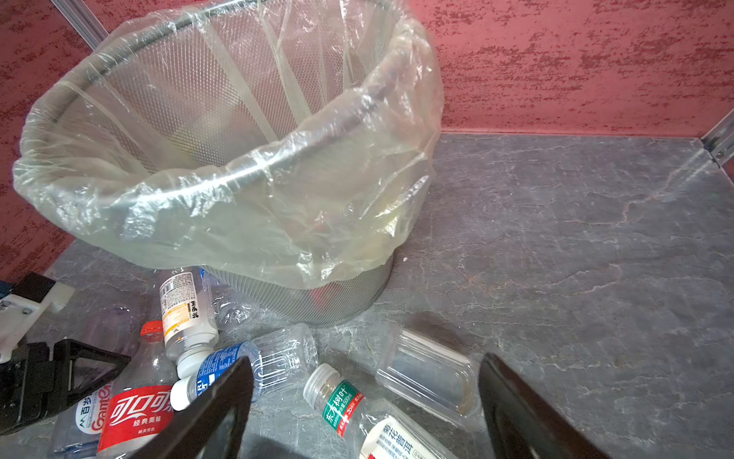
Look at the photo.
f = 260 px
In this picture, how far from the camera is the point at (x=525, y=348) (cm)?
30.4

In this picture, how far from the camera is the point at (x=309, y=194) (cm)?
12.8

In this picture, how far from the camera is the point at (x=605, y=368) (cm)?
28.2

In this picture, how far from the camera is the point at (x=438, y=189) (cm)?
45.2

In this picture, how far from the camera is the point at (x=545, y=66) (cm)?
42.2

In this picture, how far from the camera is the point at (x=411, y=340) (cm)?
28.8

